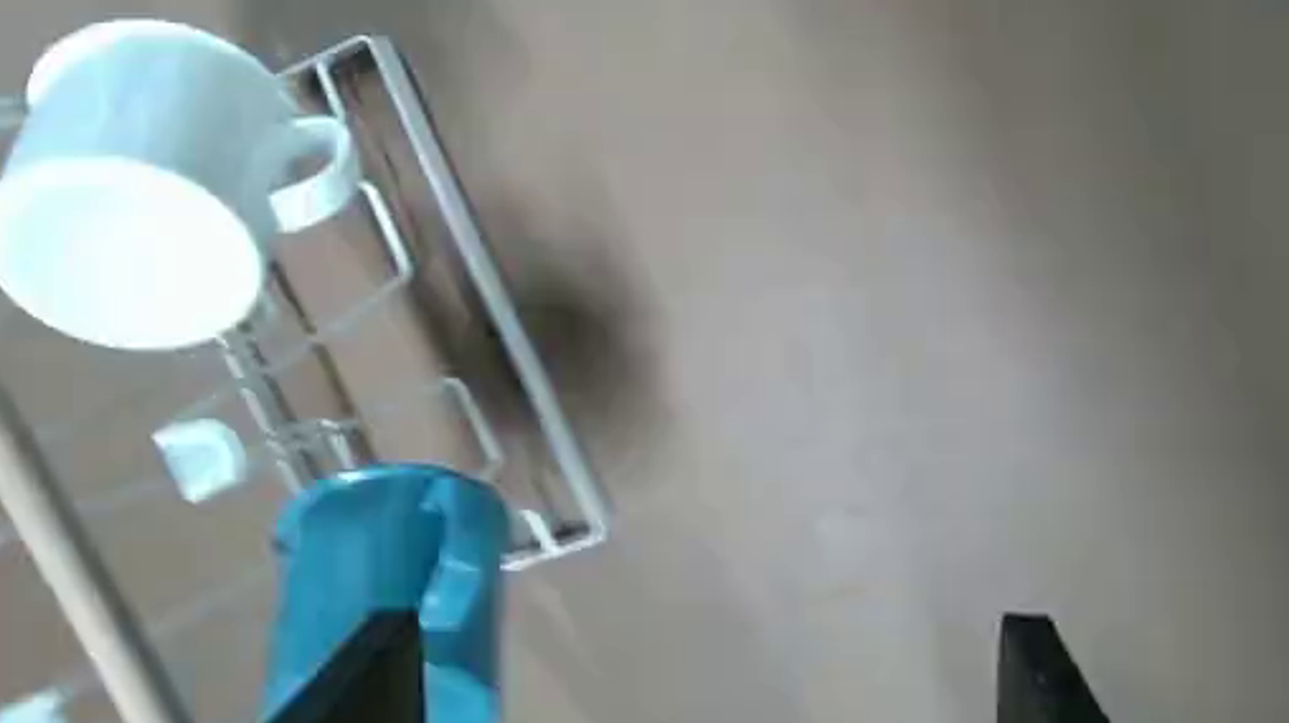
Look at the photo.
(1) Scanning the image column by column from left to right, which do you reach first, the white cup seen at (140, 201) or the light blue cup seen at (371, 539)?
Solution: the white cup
(2) Which border of the image, right or left, is nearer to the white cup seen at (140, 201)?
Solution: left
